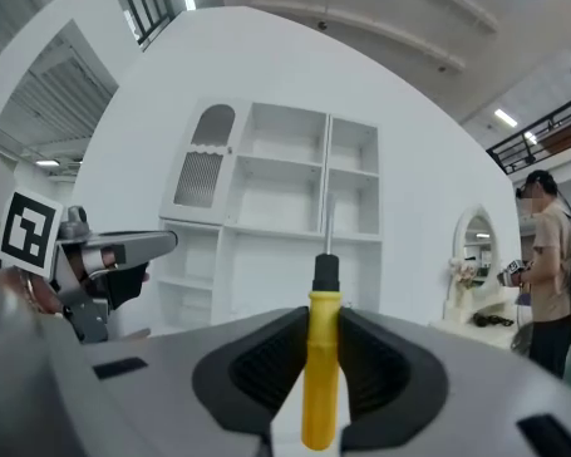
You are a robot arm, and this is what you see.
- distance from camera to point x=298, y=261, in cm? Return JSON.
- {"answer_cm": 99.9}
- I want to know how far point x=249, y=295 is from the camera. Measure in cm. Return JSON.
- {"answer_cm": 97.3}
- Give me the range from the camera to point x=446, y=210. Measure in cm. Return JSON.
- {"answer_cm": 106.3}
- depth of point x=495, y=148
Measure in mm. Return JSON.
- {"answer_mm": 2515}
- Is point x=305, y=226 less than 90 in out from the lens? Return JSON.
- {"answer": true}
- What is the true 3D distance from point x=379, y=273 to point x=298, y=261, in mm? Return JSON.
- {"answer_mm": 420}
